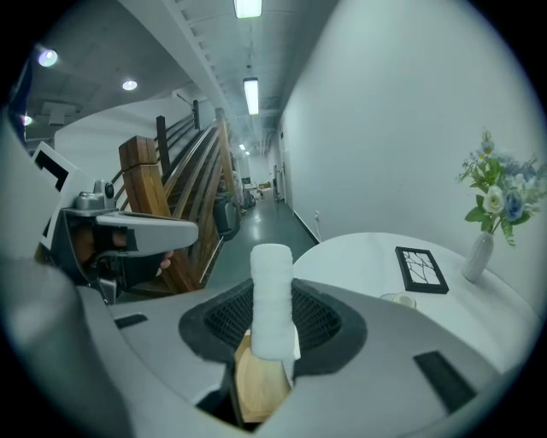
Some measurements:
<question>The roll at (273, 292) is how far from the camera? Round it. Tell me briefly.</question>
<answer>0.1 metres from the camera.</answer>
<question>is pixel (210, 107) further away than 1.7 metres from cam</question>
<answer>yes</answer>
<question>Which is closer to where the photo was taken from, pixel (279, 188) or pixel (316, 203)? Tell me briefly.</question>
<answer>Should be pixel (316, 203).</answer>
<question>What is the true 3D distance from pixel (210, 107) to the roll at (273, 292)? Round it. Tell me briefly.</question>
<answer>The distance is about 5.1 metres.</answer>
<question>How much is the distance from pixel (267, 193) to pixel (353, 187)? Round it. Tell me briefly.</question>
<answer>I'd say 3.6 metres.</answer>
